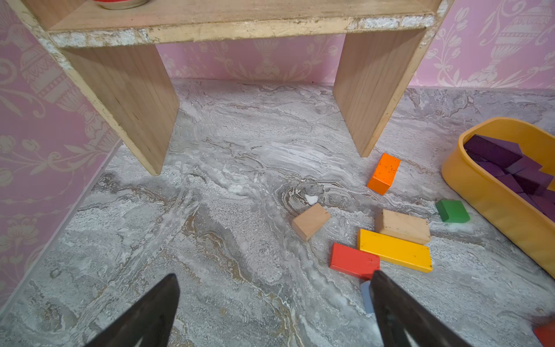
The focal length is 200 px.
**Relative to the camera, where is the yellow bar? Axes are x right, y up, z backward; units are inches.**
(7.0, -4.1, -10.2)

